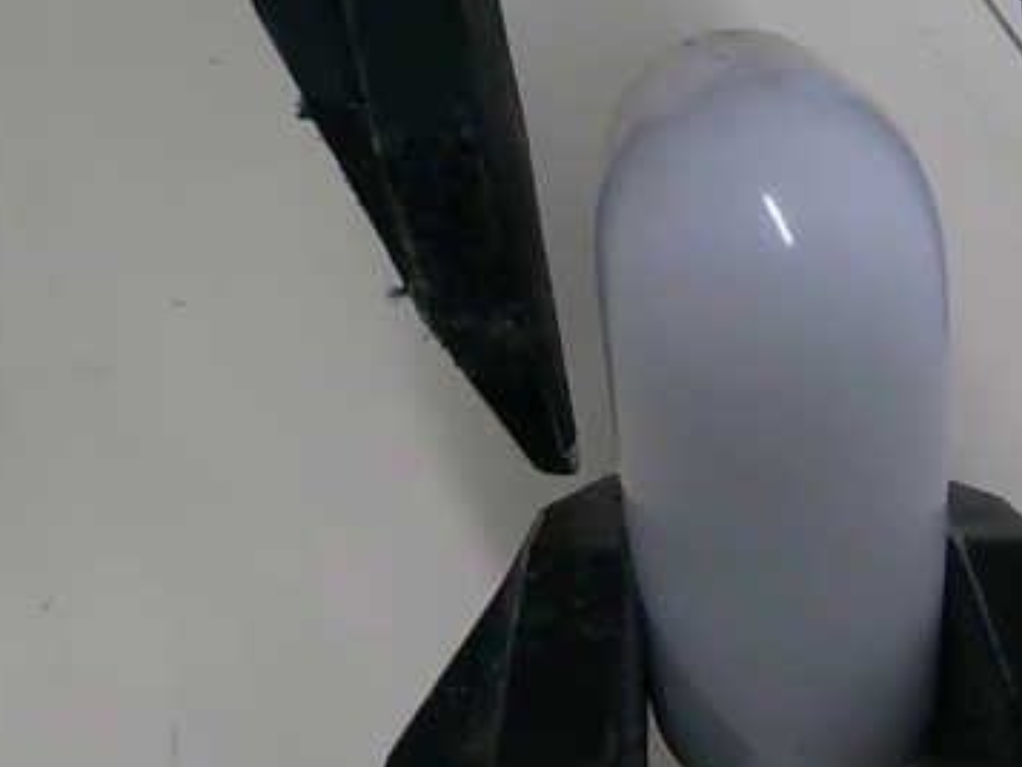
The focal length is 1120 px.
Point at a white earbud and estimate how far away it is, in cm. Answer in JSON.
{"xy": [771, 267], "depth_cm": 6.6}
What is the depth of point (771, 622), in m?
0.069
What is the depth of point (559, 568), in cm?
7.4
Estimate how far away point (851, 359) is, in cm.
6.7
